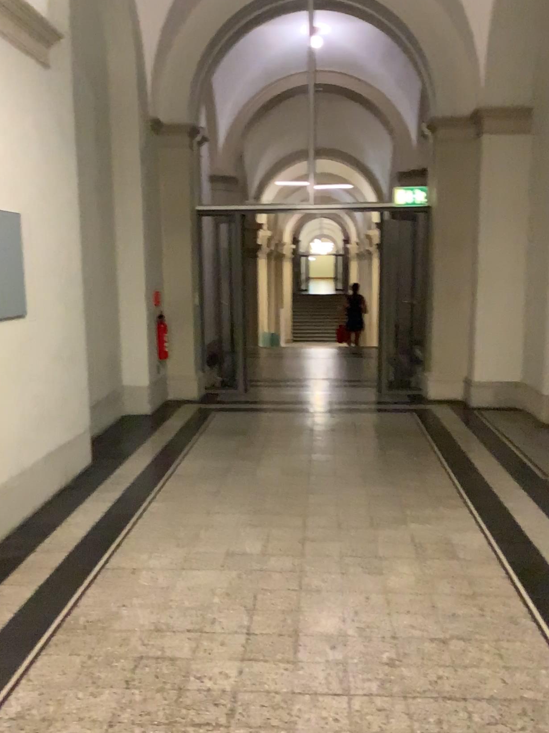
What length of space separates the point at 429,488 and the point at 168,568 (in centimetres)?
199

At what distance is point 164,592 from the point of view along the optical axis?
3.31 metres

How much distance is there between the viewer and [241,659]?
2.75m

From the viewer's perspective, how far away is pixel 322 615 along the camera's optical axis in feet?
10.1

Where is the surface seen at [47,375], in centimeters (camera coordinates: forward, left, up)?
(467, 149, -6)

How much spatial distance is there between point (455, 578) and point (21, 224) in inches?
123

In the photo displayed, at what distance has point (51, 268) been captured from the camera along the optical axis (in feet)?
15.5

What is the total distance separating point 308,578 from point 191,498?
4.48 feet

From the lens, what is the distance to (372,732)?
2.31 m

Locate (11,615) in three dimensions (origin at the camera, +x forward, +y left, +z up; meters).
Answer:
(3.09, 1.14, -1.08)

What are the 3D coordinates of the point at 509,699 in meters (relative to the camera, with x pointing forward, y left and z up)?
(2.48, -0.82, -1.16)

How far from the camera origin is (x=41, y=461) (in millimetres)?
4540

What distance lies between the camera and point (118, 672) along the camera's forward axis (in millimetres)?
2661

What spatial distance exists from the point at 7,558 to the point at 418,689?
2.23 meters

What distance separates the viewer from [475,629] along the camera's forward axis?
9.66ft

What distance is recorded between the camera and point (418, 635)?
2.90 metres
